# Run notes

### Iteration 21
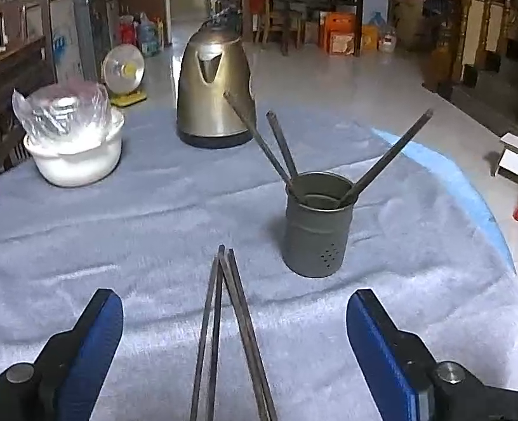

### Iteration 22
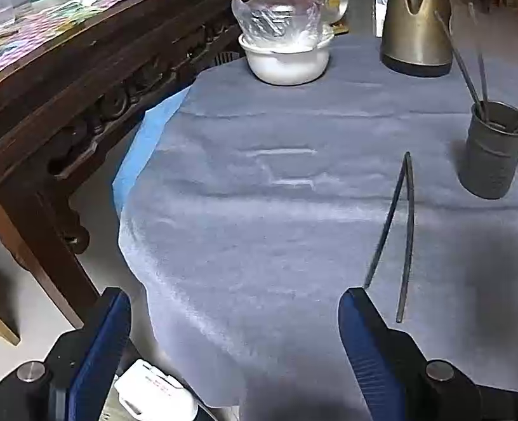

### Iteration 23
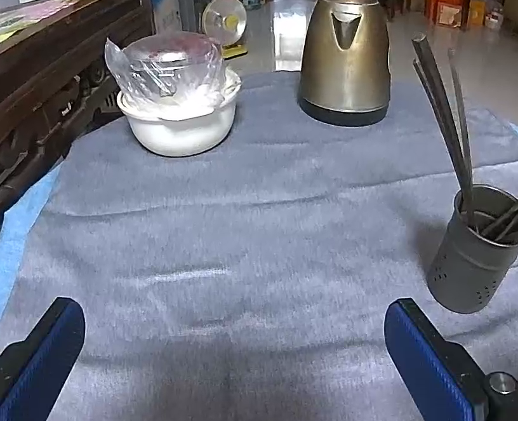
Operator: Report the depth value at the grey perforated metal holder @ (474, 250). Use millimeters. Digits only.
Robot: 298
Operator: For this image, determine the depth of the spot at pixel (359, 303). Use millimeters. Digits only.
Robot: 363
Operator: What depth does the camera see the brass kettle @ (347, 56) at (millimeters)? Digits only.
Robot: 549
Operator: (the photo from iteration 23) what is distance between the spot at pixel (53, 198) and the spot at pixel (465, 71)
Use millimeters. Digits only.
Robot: 2870
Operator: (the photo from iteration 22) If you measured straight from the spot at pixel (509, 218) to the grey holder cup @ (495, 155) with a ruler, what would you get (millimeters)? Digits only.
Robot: 80
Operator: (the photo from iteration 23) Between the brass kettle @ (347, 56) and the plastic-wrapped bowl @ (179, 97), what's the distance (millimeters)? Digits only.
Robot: 262
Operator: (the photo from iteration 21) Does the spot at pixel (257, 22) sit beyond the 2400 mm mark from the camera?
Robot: yep
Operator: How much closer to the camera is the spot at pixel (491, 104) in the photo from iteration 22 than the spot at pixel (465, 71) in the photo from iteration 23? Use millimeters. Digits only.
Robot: 2034
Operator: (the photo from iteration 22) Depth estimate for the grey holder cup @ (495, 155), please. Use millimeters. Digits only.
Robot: 403
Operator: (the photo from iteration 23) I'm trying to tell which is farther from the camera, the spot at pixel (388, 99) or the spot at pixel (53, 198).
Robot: spot at pixel (388, 99)
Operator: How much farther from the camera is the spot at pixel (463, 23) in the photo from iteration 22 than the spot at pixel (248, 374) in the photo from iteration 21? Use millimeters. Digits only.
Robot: 2481
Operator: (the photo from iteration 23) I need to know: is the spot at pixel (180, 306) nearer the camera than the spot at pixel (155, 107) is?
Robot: yep
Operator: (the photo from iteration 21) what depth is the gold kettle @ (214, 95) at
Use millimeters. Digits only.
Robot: 684
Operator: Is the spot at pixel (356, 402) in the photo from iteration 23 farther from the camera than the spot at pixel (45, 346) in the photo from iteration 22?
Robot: nope
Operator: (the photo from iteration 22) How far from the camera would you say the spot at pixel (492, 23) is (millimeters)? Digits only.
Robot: 2849
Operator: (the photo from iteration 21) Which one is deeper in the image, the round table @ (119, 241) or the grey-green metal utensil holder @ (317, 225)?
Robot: round table
